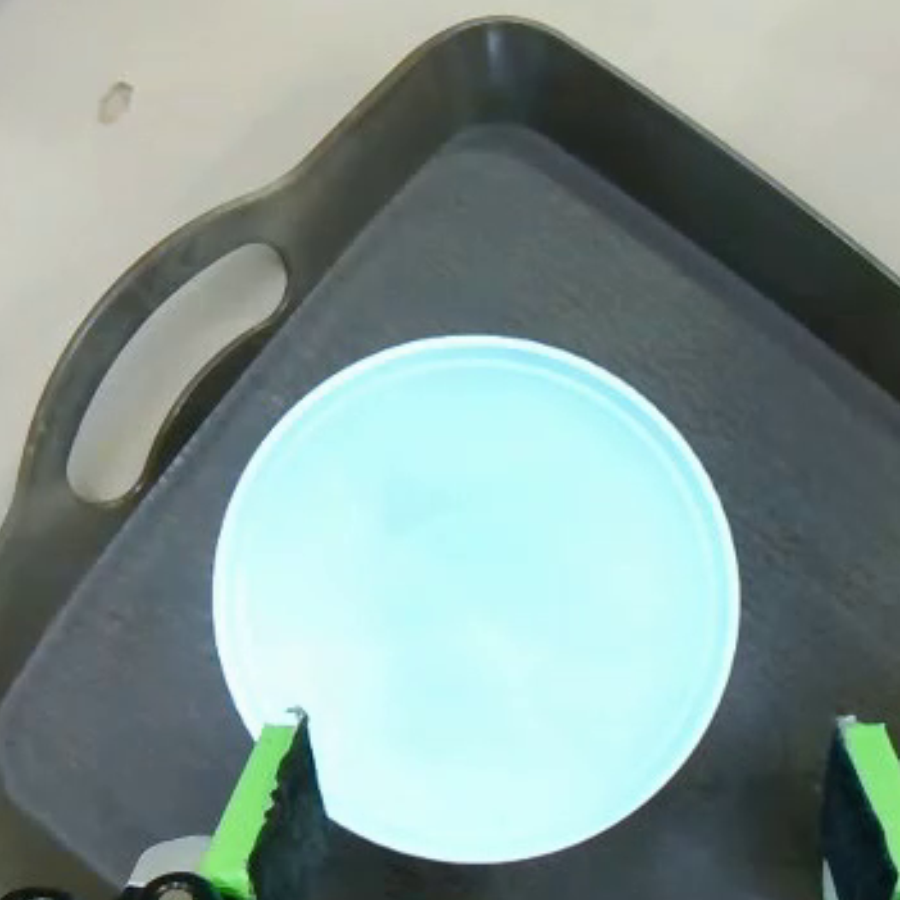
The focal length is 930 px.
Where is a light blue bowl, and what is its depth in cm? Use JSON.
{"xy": [478, 565], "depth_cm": 19.9}
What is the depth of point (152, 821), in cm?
22.5
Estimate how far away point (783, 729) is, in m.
0.251
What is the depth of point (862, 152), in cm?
29.0
